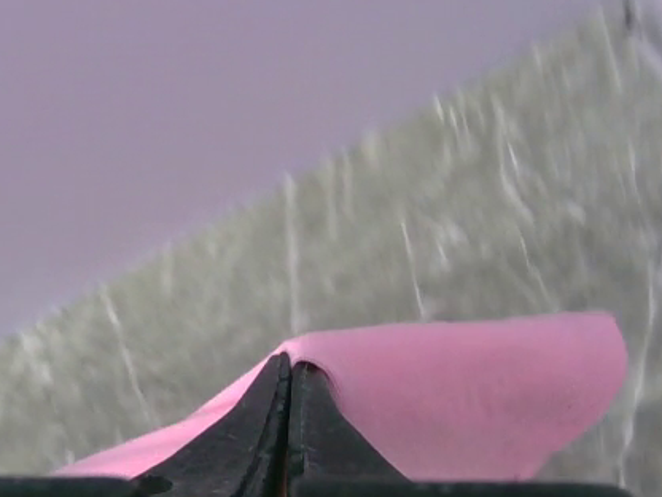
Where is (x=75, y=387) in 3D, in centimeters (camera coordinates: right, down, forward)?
(-26.9, 14.6, 64.1)

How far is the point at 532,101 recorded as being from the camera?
569 millimetres

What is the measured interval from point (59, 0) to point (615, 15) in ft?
1.51

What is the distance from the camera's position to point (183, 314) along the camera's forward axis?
2.047 ft

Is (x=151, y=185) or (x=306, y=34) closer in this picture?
(x=306, y=34)

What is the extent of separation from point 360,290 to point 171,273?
217 millimetres

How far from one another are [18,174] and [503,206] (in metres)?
0.42

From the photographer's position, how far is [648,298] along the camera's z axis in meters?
0.46

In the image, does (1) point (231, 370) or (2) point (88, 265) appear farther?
(2) point (88, 265)

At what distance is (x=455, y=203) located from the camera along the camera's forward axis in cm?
55.6

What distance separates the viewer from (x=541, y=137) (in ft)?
1.81

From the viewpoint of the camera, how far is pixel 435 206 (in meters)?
0.56

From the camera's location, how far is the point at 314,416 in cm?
10.2

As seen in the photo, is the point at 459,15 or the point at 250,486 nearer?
the point at 250,486

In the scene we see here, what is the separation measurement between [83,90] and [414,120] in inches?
11.71

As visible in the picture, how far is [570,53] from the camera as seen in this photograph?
1.884ft

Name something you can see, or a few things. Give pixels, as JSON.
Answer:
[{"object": "pink t-shirt", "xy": [479, 394]}]

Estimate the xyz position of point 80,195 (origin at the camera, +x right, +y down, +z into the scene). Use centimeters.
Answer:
(-23.5, -5.0, 58.4)
